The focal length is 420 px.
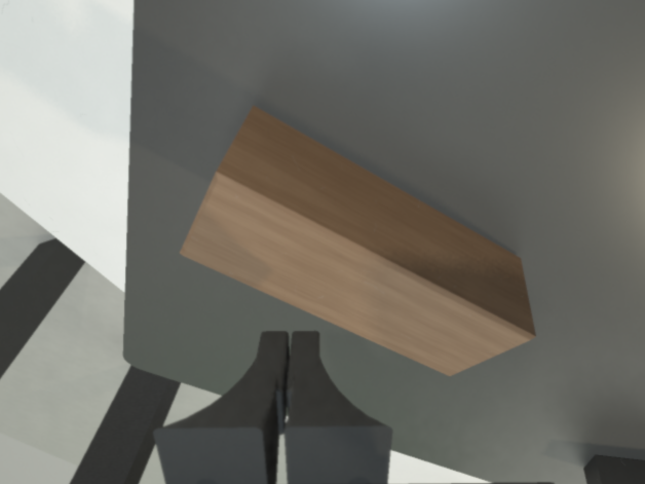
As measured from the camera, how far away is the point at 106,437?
5.689 feet

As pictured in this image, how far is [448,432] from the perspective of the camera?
326 millimetres

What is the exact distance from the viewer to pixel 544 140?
0.136 meters

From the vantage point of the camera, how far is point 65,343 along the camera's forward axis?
1980mm

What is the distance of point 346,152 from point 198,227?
2.33 inches

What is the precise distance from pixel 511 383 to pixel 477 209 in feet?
0.481

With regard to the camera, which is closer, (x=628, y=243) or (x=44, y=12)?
(x=44, y=12)

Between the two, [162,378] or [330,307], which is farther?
[162,378]

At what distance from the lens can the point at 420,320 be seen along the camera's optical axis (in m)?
0.152

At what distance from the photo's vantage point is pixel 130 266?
0.763ft

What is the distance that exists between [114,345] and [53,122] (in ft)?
6.541

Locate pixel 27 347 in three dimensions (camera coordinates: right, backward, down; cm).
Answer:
(-149.9, -210.5, 53.6)

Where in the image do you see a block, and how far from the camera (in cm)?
[357,251], 13.1 cm

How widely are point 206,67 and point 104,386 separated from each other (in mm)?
2649

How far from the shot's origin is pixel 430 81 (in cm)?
12.8

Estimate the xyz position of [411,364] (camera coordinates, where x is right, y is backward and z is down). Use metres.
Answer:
(0.055, -0.258, 0.076)

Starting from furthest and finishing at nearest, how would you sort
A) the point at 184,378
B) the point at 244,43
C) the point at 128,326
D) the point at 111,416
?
the point at 111,416, the point at 184,378, the point at 128,326, the point at 244,43

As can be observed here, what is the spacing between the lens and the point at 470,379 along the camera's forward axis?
259mm
